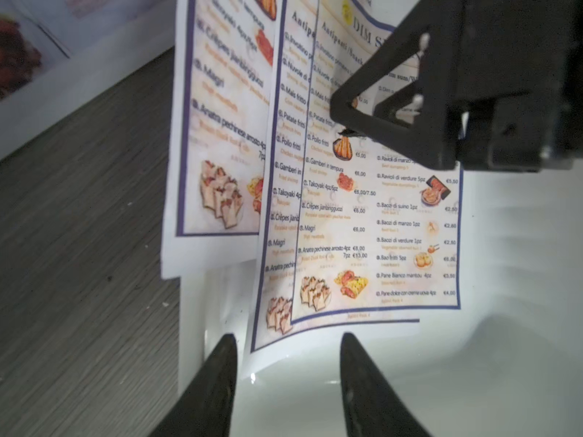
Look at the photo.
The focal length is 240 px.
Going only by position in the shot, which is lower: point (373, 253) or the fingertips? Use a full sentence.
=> The fingertips are lower in the shot.
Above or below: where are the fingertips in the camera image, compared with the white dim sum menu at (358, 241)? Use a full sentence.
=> In the camera image, the fingertips are below the white dim sum menu at (358, 241).
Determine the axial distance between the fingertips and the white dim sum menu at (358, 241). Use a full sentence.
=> In the pointing direction, the distance still to close between the jaws and the white dim sum menu at (358, 241) is 3.2 in.
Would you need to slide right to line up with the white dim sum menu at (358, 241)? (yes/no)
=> Yes
